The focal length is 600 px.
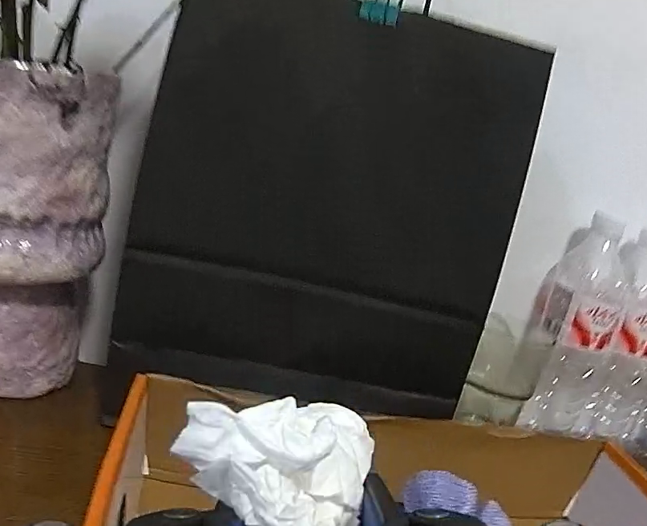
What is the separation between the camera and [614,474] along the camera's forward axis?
368mm

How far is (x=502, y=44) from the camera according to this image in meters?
0.377

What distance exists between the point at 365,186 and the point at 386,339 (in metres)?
0.107

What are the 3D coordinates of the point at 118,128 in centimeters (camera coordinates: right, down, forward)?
(-16.2, -11.1, 45.3)

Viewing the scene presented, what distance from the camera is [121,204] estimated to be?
464 mm

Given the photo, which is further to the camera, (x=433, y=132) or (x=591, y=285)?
(x=591, y=285)

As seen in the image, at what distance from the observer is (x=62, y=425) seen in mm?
382

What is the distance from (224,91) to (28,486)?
273 mm

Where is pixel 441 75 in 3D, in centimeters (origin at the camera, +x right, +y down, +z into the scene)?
(7.8, -12.7, 38.4)

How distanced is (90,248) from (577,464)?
382 mm

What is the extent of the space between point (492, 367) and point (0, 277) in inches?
15.84

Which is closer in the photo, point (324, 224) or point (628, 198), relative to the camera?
point (324, 224)

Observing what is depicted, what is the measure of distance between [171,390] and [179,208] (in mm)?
119

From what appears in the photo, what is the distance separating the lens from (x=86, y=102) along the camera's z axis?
1.194ft

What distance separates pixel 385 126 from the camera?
38.8 centimetres

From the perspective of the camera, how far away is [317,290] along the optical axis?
0.403 m

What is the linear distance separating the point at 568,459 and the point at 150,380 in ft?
0.955

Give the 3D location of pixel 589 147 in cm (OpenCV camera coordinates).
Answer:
(25.0, -11.5, 52.2)

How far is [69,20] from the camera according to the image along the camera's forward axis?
33.1cm

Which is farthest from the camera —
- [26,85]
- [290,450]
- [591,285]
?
[591,285]

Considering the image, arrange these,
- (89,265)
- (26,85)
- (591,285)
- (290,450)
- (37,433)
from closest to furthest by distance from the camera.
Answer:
1. (290,450)
2. (26,85)
3. (37,433)
4. (89,265)
5. (591,285)

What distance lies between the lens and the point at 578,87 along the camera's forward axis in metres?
0.507

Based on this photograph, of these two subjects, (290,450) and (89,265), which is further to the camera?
(89,265)
